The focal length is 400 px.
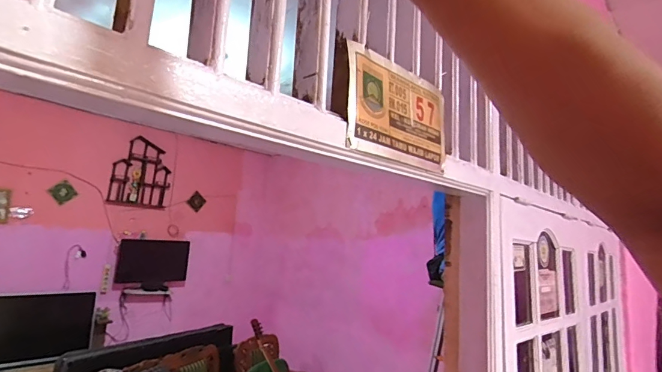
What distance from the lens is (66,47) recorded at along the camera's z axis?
0.881 ft

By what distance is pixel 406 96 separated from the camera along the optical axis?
58.4cm

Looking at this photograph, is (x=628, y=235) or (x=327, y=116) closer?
(x=628, y=235)

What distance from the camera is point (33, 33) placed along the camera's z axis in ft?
0.841

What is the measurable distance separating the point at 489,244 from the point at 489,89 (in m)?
0.600

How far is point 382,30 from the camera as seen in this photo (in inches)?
22.44

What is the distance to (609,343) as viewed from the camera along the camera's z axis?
152.3 cm

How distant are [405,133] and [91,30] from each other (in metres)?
0.406

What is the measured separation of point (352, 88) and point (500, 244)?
501 mm

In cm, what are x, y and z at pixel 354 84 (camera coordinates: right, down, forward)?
(3.0, -12.8, 49.3)

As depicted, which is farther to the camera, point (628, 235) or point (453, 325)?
point (453, 325)

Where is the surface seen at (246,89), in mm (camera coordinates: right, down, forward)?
(-81, -93, 378)

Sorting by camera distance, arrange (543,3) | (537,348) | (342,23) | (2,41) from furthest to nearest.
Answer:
1. (537,348)
2. (342,23)
3. (2,41)
4. (543,3)

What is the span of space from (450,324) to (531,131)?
2.127 ft

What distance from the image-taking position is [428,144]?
2.026ft

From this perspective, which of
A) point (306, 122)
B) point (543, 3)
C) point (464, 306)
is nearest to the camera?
point (543, 3)

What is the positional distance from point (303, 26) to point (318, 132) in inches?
5.85

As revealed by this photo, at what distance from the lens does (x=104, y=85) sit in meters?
0.290

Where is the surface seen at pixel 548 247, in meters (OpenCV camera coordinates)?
(0.581, 0.162, 1.076)

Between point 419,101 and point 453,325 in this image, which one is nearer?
point 419,101

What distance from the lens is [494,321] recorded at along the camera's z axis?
0.775m

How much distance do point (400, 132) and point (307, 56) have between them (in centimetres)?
17.5

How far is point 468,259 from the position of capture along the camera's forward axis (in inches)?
31.07
